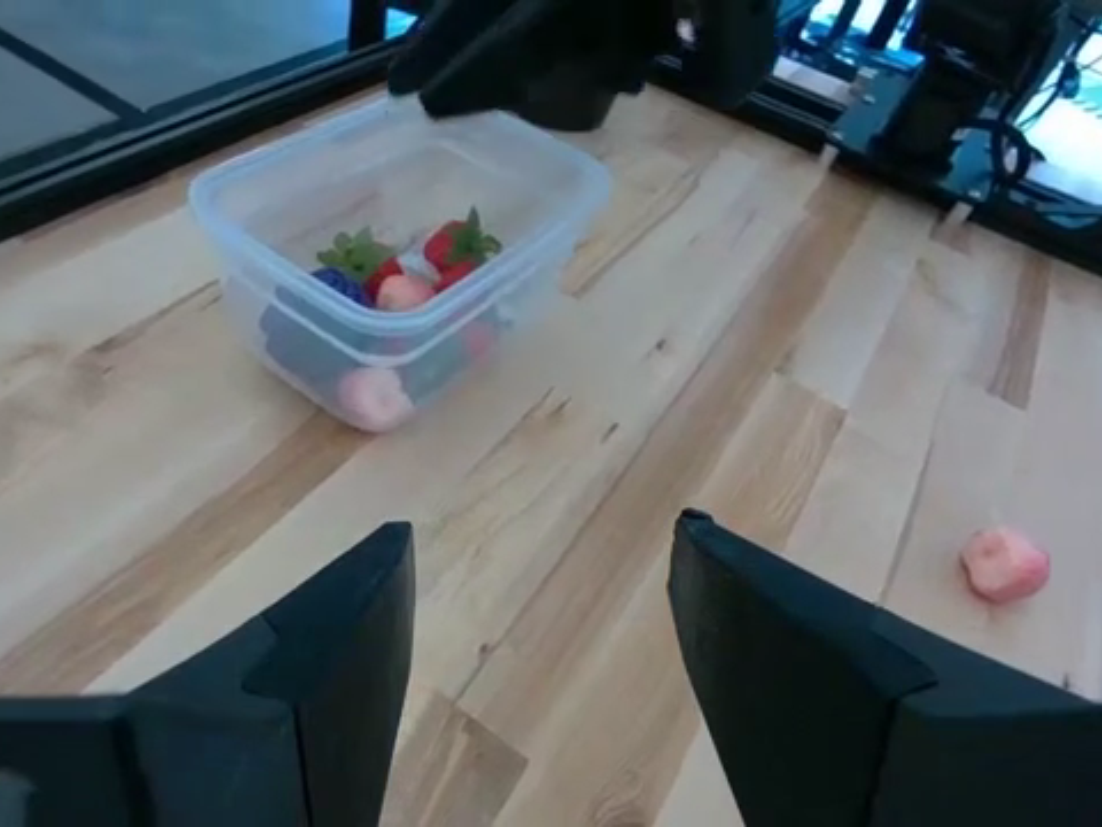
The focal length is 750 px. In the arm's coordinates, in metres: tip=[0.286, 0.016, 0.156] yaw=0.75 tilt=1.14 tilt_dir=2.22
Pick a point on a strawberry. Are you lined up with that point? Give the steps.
Strawberry: pixel (458, 242)
Going straight down, the gripper lands: below the picture
Gap right in the picture ~ 0.011 m
Gap up in the picture ~ 0.283 m
Picture right, in the arm's axes = (cos(yaw), sin(yaw)) = (cos(0.75), sin(0.75)) = (0.732, 0.682)
Picture up, in the arm's axes = (-sin(yaw), cos(yaw)) = (-0.682, 0.732)
Move = gap right * picture right + gap up * picture up = 0.011 * (0.732, 0.682) + 0.283 * (-0.682, 0.732) = (-0.185, 0.215) m
Goal = tip + move = (0.286, 0.016) + (-0.185, 0.215) = (0.101, 0.231) m
Length of the move = sqrt((-0.185)**2 + 0.215**2) = 0.284 m
Lined up (within 0.02 m)? 0.284 >= 0.02, so no
